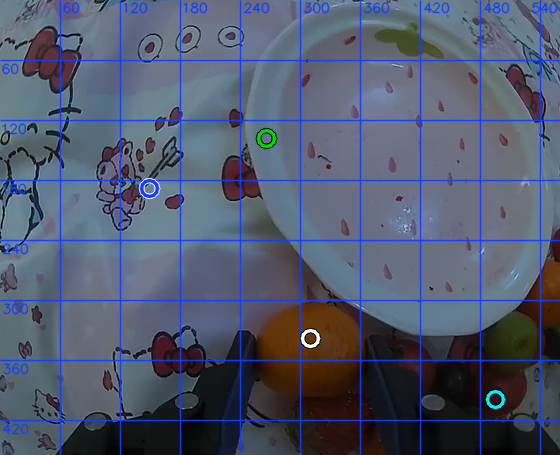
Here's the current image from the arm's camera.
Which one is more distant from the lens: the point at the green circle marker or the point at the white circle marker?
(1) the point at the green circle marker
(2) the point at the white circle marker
1

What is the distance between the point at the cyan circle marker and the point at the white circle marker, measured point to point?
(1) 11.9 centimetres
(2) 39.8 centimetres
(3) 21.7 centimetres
1

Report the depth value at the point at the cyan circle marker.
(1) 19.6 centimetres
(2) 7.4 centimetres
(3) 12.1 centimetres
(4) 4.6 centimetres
3

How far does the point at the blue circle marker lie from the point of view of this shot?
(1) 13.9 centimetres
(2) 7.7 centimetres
1

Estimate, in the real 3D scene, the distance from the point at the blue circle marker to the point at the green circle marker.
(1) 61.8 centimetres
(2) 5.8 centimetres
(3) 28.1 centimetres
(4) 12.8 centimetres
2

